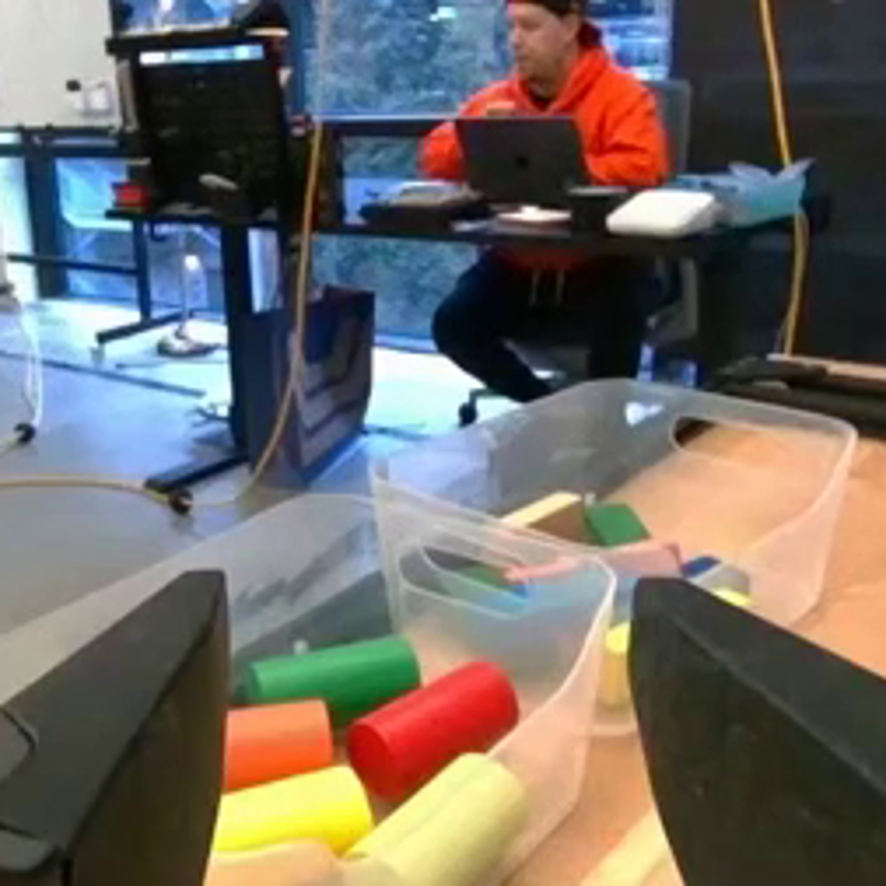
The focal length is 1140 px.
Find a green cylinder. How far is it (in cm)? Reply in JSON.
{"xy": [355, 674], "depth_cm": 41.0}
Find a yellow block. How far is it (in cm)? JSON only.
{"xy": [435, 849], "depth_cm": 32.7}
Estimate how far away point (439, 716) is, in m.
0.39
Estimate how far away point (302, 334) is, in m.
3.01
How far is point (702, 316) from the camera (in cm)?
223.5
